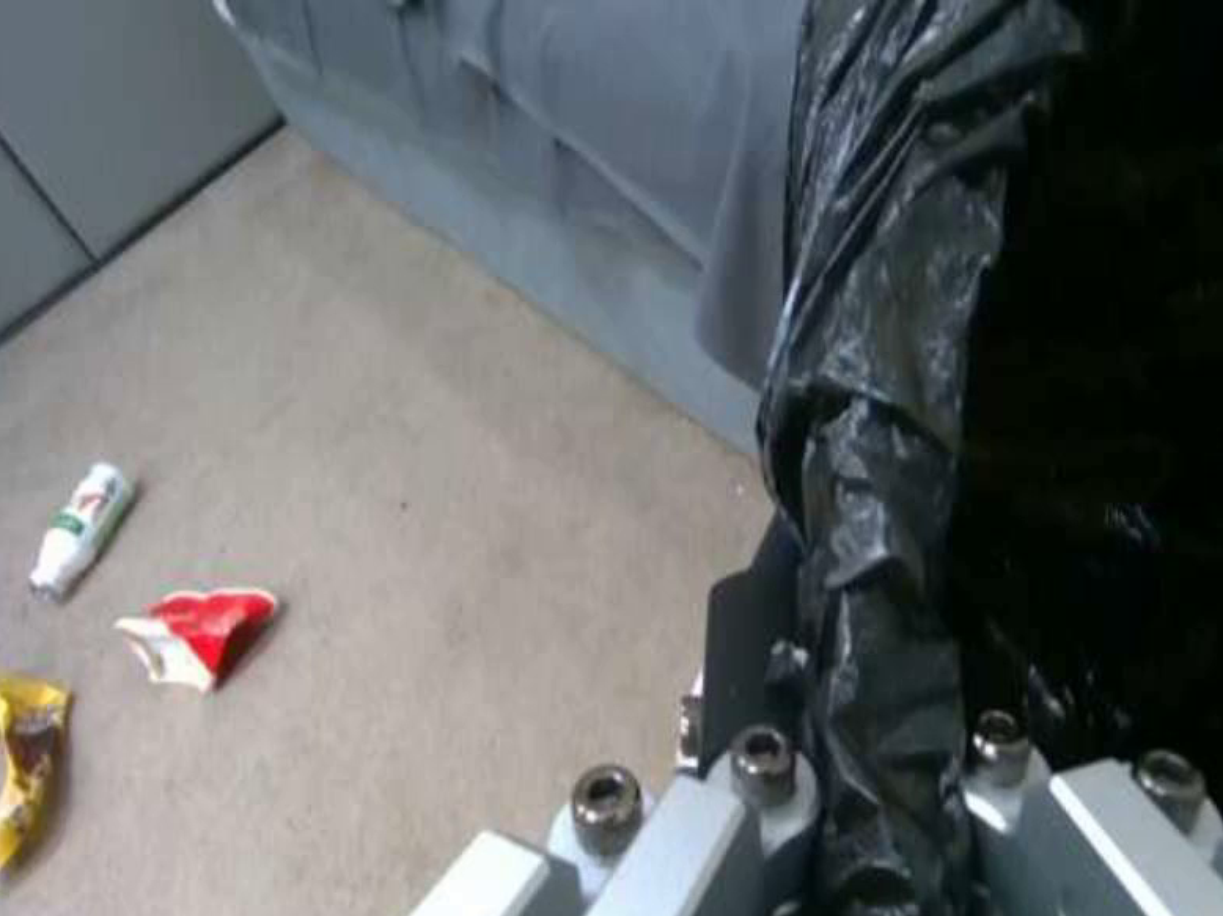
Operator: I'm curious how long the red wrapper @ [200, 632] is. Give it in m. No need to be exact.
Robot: 0.14
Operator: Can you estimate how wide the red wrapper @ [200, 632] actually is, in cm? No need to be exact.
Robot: 9
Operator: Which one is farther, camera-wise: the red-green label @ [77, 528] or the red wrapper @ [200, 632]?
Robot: red-green label
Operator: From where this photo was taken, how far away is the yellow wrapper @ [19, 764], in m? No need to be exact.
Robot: 0.74
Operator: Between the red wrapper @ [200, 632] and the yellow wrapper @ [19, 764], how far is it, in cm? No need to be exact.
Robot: 20
